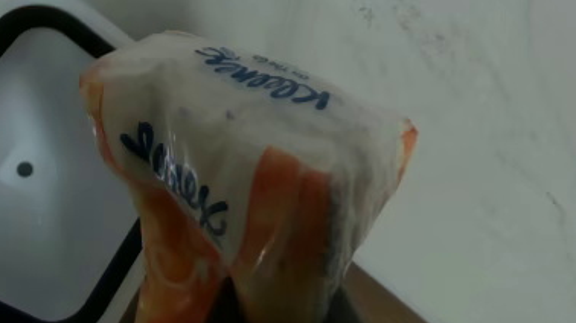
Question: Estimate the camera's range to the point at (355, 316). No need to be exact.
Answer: 76 mm

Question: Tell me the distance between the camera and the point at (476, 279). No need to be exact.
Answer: 331 mm

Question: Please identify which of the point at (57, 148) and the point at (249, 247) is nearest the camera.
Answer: the point at (249, 247)

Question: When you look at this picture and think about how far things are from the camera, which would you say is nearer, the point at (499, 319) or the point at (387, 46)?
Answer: the point at (387, 46)

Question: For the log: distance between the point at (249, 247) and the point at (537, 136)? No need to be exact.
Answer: 179 mm

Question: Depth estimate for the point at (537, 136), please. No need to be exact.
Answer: 214 mm

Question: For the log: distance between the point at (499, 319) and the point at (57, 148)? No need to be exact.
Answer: 339 mm

